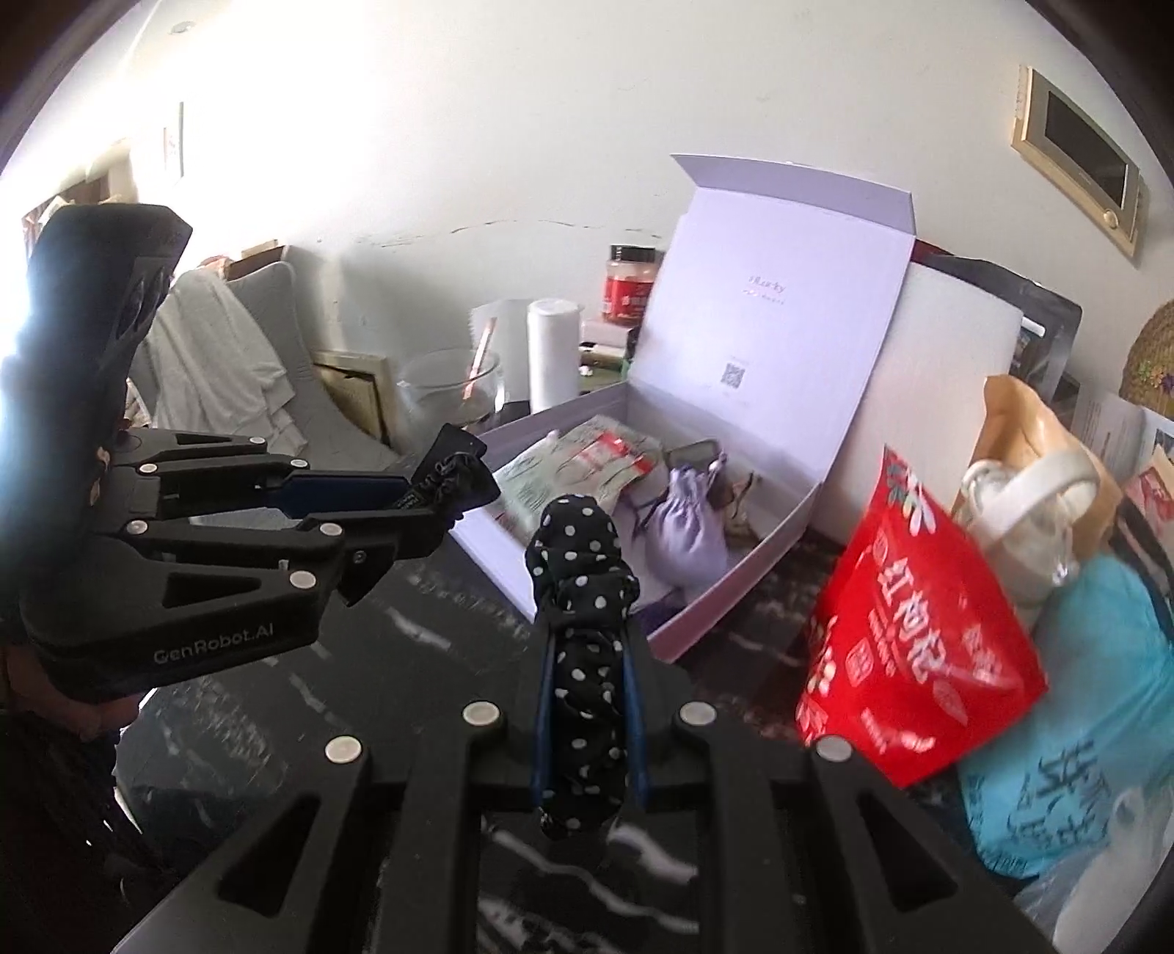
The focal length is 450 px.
[request] the lilac drawstring pouch broader than 10 cm
True or false?
[reply] False.
[request] In the real world, how long is the lilac drawstring pouch?
[reply] About 8.2 cm.
[request] please estimate depth for the box
[reply] About 32.5 cm from the camera.
